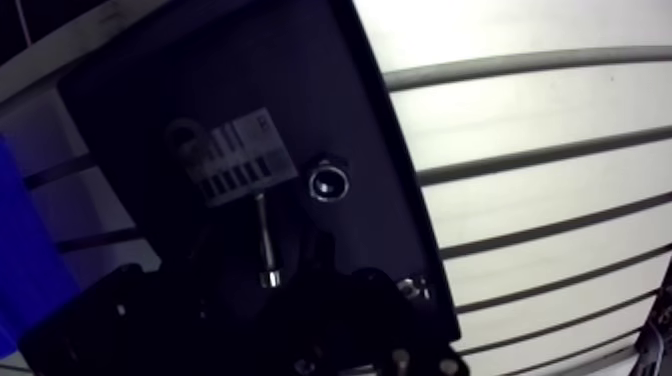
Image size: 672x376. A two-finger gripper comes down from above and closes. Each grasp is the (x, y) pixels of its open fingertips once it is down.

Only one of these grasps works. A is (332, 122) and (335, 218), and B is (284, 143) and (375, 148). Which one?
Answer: A

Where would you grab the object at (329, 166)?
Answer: [[284, 172], [373, 174]]

